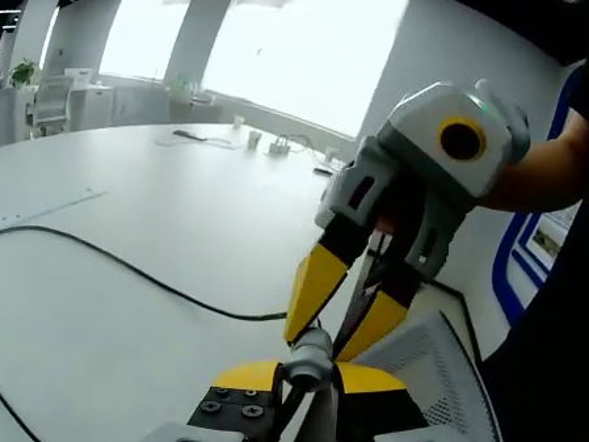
Q: Find the real distance, not the image one, between the point at (x=100, y=146) and the point at (x=461, y=315). Give it in centimeters.
A: 289.9 centimeters
Q: What is the distance between the point at (x=348, y=403) and the point at (x=190, y=93), measured point to point in centimeters?
A: 312.3 centimeters
Q: Find the depth of the point at (x=100, y=146). Give it in centimeters.
A: 79.7 centimeters
Q: how far is the point at (x=465, y=333) from the point at (x=206, y=238) in real life
Give it in centimeters.
A: 236.1 centimeters
Q: Camera distance of the point at (x=247, y=228) in centimeters?
A: 62.0 centimeters
Q: What's the distance from my viewpoint to the point at (x=206, y=238) in centimeters?
A: 53.0 centimeters
